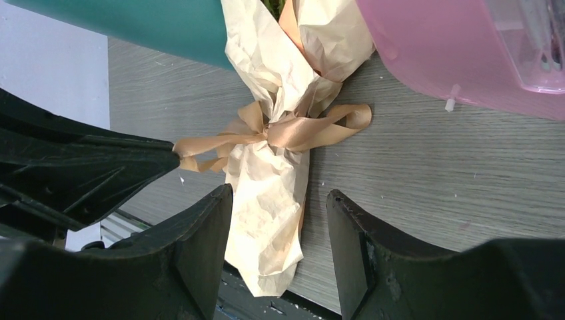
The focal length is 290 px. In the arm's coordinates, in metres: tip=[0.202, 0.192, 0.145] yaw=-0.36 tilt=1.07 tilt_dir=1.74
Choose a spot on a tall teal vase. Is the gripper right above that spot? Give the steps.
Tall teal vase: pixel (177, 27)
Where the gripper would land: (385, 178)
Error right in the image ≈ -0.136 m
Error up in the image ≈ 0.131 m
Image right, in the arm's axes = (cos(yaw), sin(yaw)) = (cos(-0.36), sin(-0.36)) = (0.936, -0.352)
Image up, in the arm's axes = (-sin(yaw), cos(yaw)) = (0.352, 0.936)
Move = error right · image right + error up · image up = -0.136 · (0.936, -0.352) + 0.131 · (0.352, 0.936) = (-0.081, 0.170) m
New position = tip + move = (0.202, 0.192) + (-0.081, 0.170) = (0.121, 0.362) m
Length of the move = √((-0.081)² + 0.170²) = 0.188 m
Lined up (within 0.02 m)? 0.188 ≥ 0.02, so no
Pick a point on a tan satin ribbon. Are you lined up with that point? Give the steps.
Tan satin ribbon: pixel (299, 133)
Where the gripper would land: (385, 178)
Error right in the image ≈ -0.035 m
Error up in the image ≈ 0.036 m
Image right, in the arm's axes = (cos(yaw), sin(yaw)) = (cos(-0.36), sin(-0.36)) = (0.936, -0.352)
Image up, in the arm's axes = (-sin(yaw), cos(yaw)) = (0.352, 0.936)
Move = error right · image right + error up · image up = -0.035 · (0.936, -0.352) + 0.036 · (0.352, 0.936) = (-0.020, 0.046) m
New position = tip + move = (0.202, 0.192) + (-0.020, 0.046) = (0.182, 0.238) m
Length of the move = √((-0.020)² + 0.046²) = 0.050 m
Lined up (within 0.02 m)? 0.050 ≥ 0.02, so no
